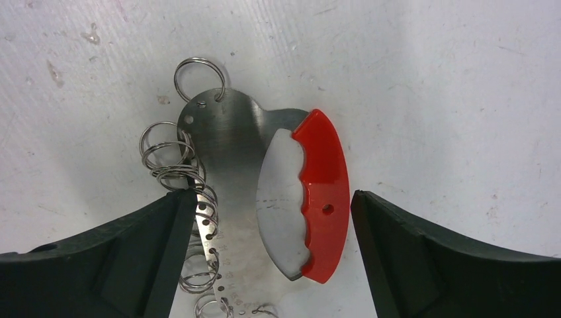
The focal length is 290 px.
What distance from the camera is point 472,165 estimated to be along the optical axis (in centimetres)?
18.4

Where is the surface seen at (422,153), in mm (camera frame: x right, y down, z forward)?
(87, -3, 173)

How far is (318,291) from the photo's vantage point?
0.666 feet

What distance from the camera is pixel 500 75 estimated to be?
162 mm

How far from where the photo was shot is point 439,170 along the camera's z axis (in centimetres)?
18.1

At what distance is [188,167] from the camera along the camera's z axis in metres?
0.14

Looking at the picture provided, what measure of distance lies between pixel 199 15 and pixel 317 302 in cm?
19.6

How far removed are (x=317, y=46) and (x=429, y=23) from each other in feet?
0.20

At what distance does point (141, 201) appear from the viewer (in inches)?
6.02

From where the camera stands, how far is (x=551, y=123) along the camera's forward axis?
183 mm

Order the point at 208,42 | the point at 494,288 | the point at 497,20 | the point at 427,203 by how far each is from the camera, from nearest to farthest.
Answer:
the point at 494,288
the point at 208,42
the point at 497,20
the point at 427,203

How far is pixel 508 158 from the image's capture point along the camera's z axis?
18.8 centimetres

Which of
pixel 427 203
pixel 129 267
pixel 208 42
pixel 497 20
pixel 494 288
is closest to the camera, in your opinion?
pixel 494 288

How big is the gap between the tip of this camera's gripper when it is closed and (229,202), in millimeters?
27

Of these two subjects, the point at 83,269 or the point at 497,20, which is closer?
the point at 83,269

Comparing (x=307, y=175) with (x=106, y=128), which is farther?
(x=307, y=175)

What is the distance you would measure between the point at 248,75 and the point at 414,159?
0.11 metres

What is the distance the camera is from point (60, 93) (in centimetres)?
12.6

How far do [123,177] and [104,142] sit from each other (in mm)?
20

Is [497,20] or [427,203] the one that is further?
[427,203]

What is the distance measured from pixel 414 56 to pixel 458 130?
0.06m

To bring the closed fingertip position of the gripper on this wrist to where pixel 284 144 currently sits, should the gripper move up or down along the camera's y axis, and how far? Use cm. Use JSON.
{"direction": "up", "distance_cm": 2.6}

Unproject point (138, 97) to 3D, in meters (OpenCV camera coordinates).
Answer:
(-0.065, -0.029, 0.133)

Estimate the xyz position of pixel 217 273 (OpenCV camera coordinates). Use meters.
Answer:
(-0.038, 0.072, 0.180)

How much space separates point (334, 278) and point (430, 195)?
0.09m

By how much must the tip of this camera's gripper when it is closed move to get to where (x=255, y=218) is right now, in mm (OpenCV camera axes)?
(-11, 17, 20)

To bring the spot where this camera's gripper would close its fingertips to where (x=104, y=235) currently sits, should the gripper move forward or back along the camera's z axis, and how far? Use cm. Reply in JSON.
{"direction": "back", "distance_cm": 6.8}
